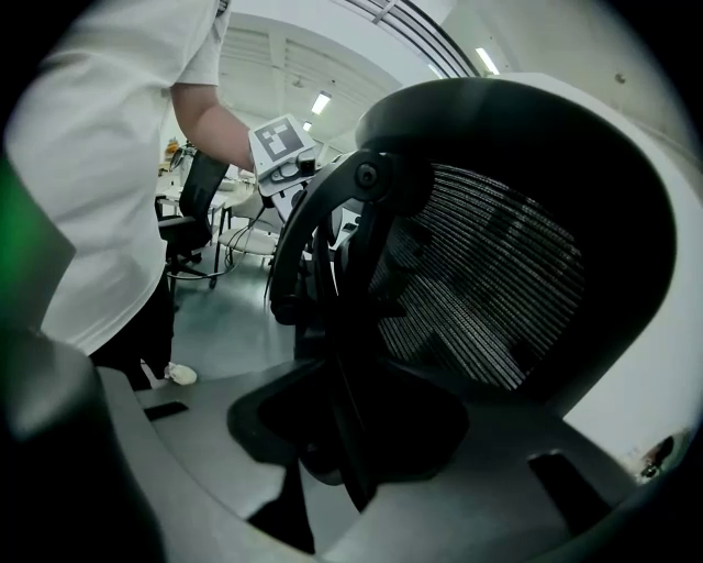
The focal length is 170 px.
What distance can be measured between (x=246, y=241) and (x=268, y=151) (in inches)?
47.80

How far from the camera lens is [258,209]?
1.32m

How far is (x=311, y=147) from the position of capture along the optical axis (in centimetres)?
19.5

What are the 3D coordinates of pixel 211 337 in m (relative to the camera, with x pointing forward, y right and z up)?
(0.866, -0.929, -0.390)

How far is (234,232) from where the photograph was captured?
3.877ft

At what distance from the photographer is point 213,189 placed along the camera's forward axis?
2.643 ft

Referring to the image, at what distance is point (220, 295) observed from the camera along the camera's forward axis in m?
1.15

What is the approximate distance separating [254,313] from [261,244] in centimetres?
55.3

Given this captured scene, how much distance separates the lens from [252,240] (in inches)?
47.30

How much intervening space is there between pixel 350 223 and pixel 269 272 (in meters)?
1.09

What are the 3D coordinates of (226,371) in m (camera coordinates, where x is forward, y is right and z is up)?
(0.764, -0.739, -0.550)

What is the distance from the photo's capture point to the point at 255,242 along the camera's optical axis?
1.19 metres

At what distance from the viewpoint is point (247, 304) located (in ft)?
4.00

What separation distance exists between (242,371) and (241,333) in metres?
0.28

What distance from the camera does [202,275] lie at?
45.68 inches

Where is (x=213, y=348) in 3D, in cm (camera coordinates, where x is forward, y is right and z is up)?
(82.3, -87.6, -44.4)

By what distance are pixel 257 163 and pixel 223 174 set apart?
1060 mm
